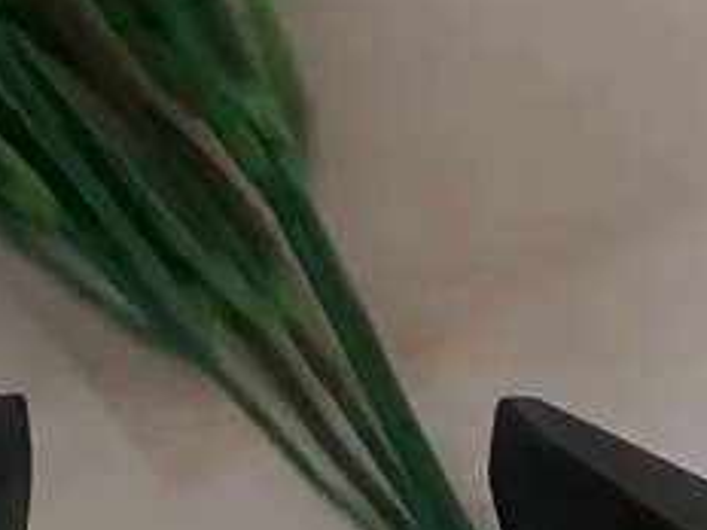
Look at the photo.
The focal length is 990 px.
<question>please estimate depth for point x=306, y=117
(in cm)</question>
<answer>Somewhere near 10.7 centimetres.</answer>
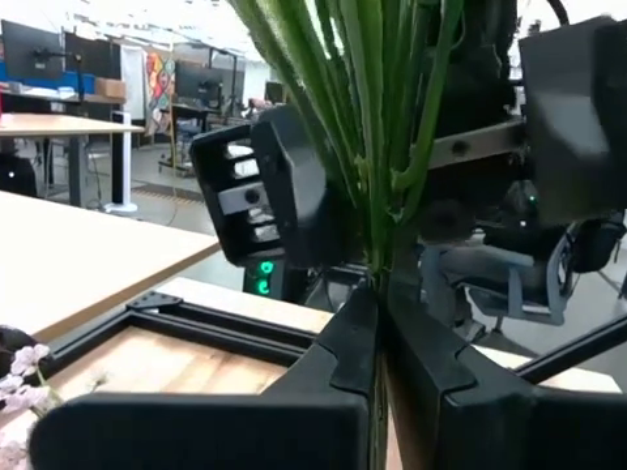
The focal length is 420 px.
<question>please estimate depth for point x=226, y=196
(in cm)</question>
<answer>Somewhere near 17.5 centimetres.</answer>
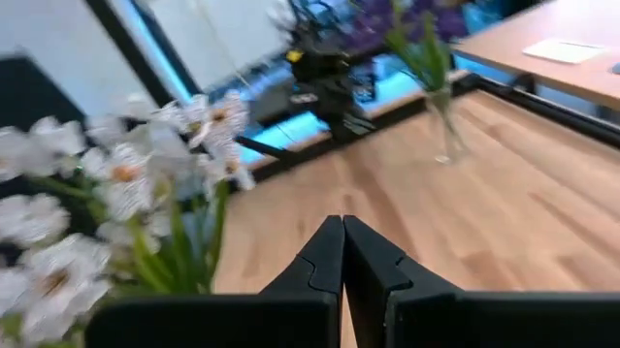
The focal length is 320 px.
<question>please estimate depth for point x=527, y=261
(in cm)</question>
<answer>Somewhere near 37.0 centimetres.</answer>
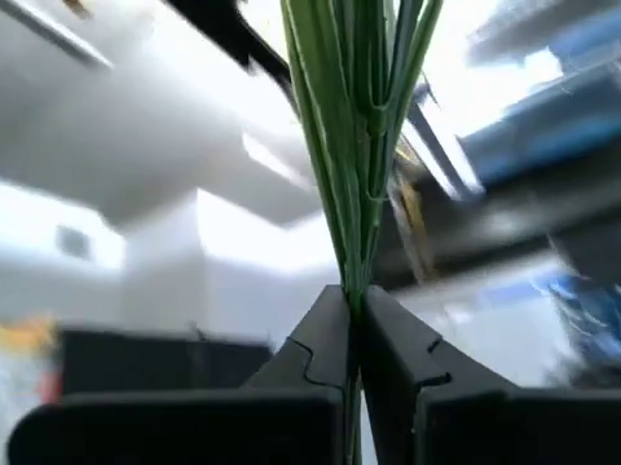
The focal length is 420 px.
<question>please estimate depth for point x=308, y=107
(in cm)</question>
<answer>Somewhere near 9.7 centimetres.</answer>
